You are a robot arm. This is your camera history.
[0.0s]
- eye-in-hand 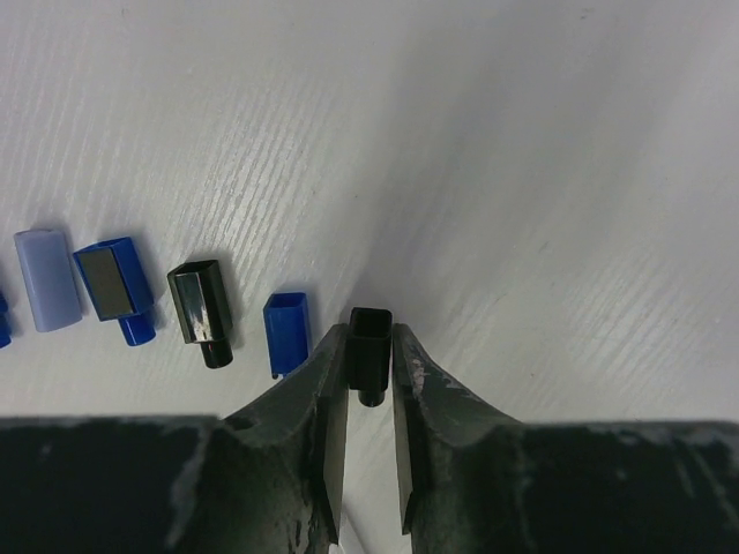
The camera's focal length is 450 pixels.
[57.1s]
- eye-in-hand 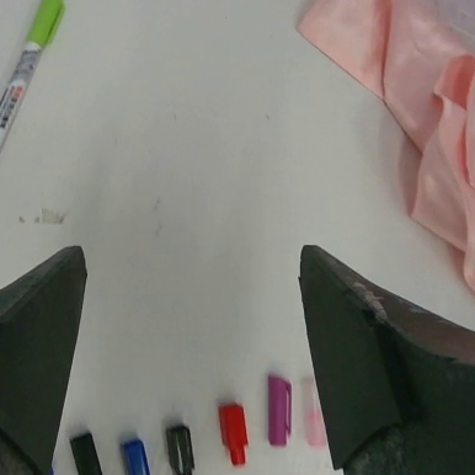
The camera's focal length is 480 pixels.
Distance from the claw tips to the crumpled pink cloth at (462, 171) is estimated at 29.8 centimeters.
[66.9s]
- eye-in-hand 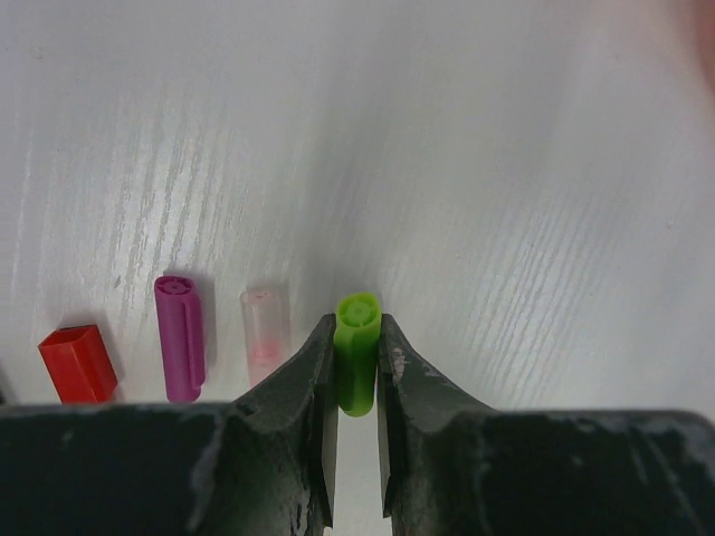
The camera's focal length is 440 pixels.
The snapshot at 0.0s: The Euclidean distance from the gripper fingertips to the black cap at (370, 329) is 1.5 centimeters.
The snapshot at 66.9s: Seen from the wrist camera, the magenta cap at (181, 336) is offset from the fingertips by 5.4 centimeters to the left.
